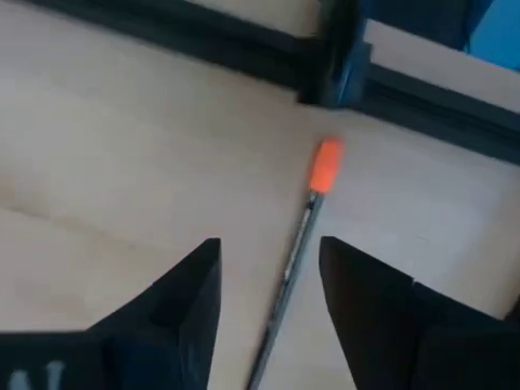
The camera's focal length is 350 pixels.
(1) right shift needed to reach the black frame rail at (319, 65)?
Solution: yes
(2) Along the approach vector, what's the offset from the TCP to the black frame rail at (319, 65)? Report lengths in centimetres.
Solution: 4.5 centimetres
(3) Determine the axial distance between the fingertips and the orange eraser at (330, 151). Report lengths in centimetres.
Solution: 6.4 centimetres
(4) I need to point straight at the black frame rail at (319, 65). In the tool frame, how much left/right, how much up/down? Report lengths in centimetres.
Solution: right: 1.9 centimetres and up: 5.5 centimetres
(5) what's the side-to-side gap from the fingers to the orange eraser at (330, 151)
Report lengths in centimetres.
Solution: right: 3.2 centimetres
